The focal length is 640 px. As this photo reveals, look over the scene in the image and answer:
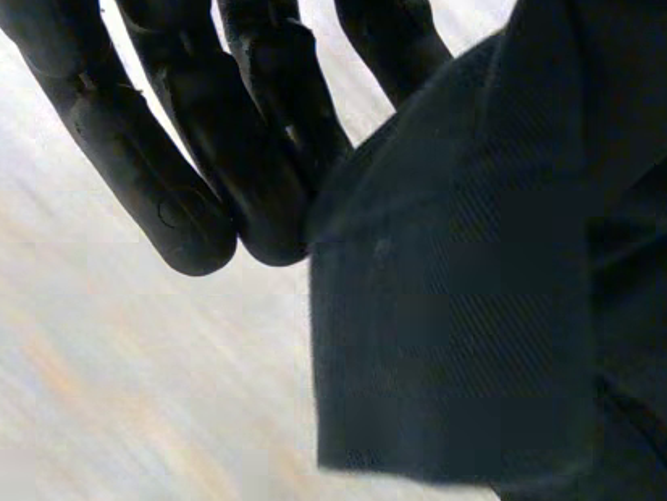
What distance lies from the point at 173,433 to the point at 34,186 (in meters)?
0.263

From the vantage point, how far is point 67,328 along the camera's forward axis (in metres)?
0.563

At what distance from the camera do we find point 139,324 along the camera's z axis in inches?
22.48

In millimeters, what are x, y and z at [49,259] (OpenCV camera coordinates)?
(-257, 8, 578)

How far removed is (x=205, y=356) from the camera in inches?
22.43

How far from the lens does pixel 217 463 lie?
1.789 feet

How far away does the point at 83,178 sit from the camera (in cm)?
60.2

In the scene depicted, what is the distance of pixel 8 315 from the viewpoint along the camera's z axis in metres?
0.561

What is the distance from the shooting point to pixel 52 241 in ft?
1.912

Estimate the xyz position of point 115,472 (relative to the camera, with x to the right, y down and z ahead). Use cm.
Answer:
(-18.5, 18.9, 53.5)

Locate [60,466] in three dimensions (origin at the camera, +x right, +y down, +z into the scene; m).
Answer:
(-0.230, 0.183, 0.531)

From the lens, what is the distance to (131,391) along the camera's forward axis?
1.819 feet

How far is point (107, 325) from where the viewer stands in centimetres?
56.8
